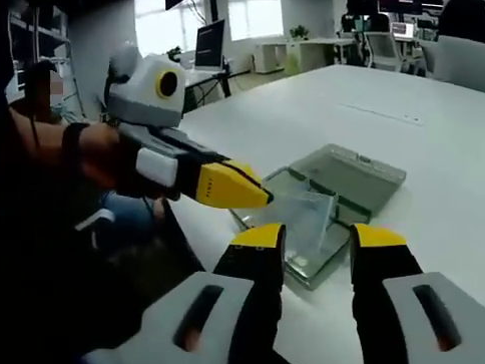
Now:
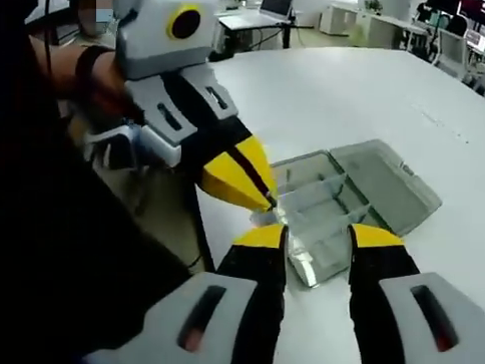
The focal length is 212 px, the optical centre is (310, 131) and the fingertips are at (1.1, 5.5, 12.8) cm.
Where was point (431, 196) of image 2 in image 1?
[393, 171]
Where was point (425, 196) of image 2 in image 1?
[387, 173]
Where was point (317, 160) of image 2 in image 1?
[280, 177]
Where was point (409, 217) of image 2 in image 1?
[379, 195]
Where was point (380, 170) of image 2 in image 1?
[338, 167]
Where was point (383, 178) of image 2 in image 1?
[343, 173]
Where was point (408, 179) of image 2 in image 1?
[367, 167]
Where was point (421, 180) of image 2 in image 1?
[380, 163]
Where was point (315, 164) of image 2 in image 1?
[280, 180]
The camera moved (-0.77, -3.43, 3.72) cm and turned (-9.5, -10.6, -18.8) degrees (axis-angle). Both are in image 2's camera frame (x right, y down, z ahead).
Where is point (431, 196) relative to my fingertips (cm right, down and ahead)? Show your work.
Match in image 1: (393, 171)
Lens distortion: too large to triangulate
Depth ≈ 27.8 cm
Right of the camera ≈ 18.6 cm
Down from the camera ≈ 10.0 cm
From the fingertips = (right, down, depth) − fingertips = (18.6, 10.0, 27.8) − (1.1, 5.5, 12.8) = (17.5, 4.5, 15.0) cm
Is that point where the fingertips would close? no
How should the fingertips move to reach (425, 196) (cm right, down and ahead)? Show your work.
Match in image 1: (387, 173)
Lens distortion: too large to triangulate
Depth ≈ 28.2 cm
Right of the camera ≈ 17.7 cm
Down from the camera ≈ 10.0 cm
From the fingertips = (right, down, depth) − fingertips = (17.7, 10.0, 28.2) − (1.1, 5.5, 12.8) = (16.6, 4.5, 15.4) cm
Is that point where the fingertips would close? no
